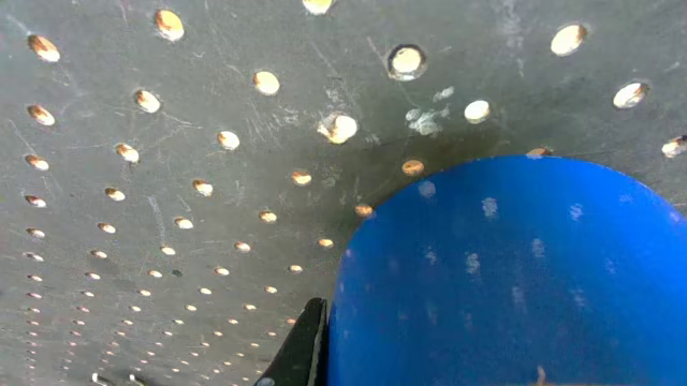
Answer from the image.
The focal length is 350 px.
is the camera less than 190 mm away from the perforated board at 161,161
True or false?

true

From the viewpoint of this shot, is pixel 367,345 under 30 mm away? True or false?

false

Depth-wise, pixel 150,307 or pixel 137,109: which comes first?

That would be pixel 137,109.

